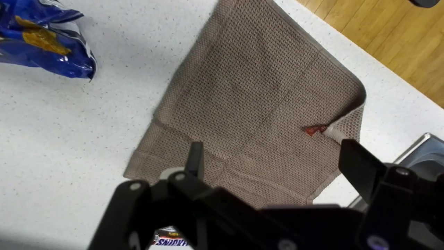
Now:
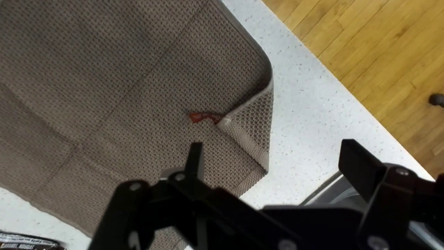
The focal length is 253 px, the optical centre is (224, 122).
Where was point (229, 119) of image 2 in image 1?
[332, 127]
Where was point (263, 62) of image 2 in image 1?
[357, 85]
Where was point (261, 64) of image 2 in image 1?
[355, 86]
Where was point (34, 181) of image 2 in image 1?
hidden
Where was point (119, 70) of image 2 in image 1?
[257, 110]
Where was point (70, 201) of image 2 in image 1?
hidden
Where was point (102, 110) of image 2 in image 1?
[245, 137]
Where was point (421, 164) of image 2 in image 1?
out of view
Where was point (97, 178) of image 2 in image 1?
[239, 181]
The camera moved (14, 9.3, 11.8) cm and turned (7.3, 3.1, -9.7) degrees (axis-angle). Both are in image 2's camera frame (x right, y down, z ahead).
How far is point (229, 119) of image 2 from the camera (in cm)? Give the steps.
Same point in image 1: (332, 127)
Lens distortion: small
Without the rotation = (332, 127) rotated by (-7.3, -3.1, 9.7) degrees = (313, 176)
Parallax in x = 313 - 229 = 84 px
Pixels from centre = 313 - 224 = 89 px
Depth = (focal length * move right - pixels from centre * move ahead) / parallax = (253 * 14 - 89 * 11.8) / 84 = (3542 - 1050.2) / 84 = 2491.8 / 84 = 29.7 cm
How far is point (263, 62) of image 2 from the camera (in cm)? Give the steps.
Same point in image 1: (357, 85)
Lens distortion: small
Without the rotation = (357, 85) rotated by (-7.3, -3.1, 9.7) degrees = (341, 139)
Parallax in x = 341 - 263 = 78 px
Pixels from centre = 341 - 224 = 117 px
Depth = (focal length * move right - pixels from centre * move ahead) / parallax = (253 * 14 - 117 * 11.8) / 78 = (3542 - 1380.6) / 78 = 2161.4 / 78 = 27.7 cm
